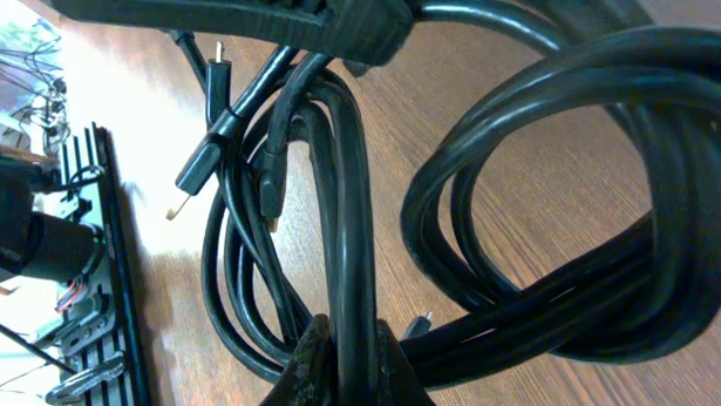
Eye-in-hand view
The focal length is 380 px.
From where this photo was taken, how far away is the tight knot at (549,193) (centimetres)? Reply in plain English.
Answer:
Looks like 29.9 cm.
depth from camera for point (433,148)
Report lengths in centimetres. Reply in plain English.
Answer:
Somewhere near 34.6 cm.
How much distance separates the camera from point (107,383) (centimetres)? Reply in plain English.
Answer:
It's roughly 35.3 cm from the lens.
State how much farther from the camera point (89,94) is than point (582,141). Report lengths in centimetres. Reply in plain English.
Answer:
By about 27.0 cm.
